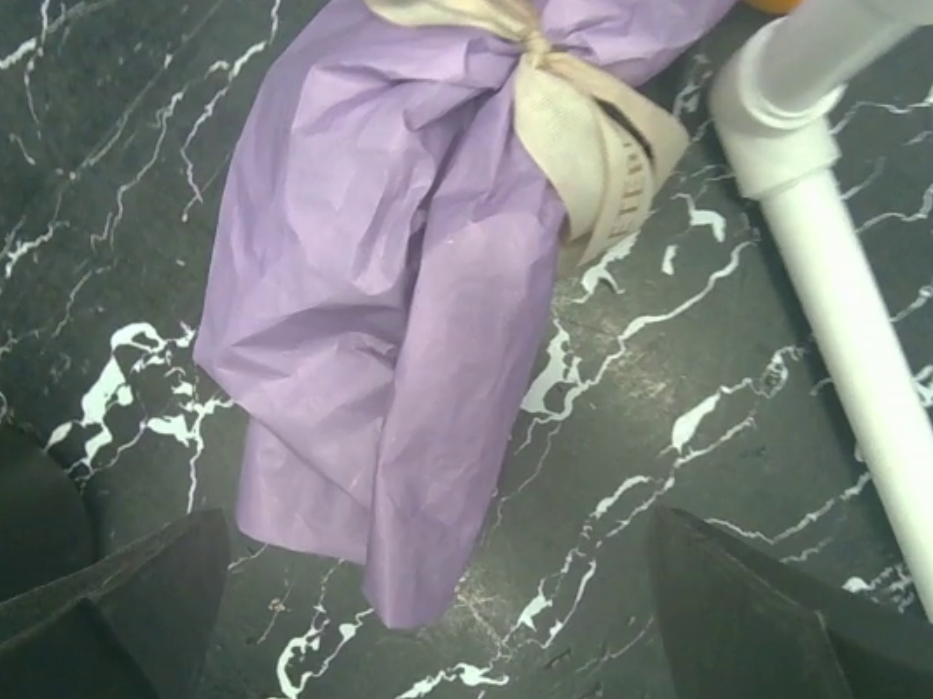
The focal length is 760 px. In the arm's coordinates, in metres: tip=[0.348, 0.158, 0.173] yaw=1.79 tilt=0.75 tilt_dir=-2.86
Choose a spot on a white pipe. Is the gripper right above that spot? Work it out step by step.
White pipe: pixel (806, 212)
Spot straight below the gripper: (434, 440)
Error right in the picture ≈ 0.128 m
Error up in the picture ≈ 0.077 m
Picture right, in the arm's axes = (cos(yaw), sin(yaw)) = (cos(1.79), sin(1.79)) = (-0.217, 0.976)
Picture up, in the arm's axes = (-sin(yaw), cos(yaw)) = (-0.976, -0.217)
Move = error right × picture right + error up × picture up = 0.128 × (-0.217, 0.976) + 0.077 × (-0.976, -0.217) = (-0.103, 0.108) m
New position = tip + move = (0.348, 0.158) + (-0.103, 0.108) = (0.245, 0.266) m
Length of the move = √((-0.103)² + 0.108²) = 0.149 m
Lined up (within 0.02 m)? 0.149 ≥ 0.02, so no
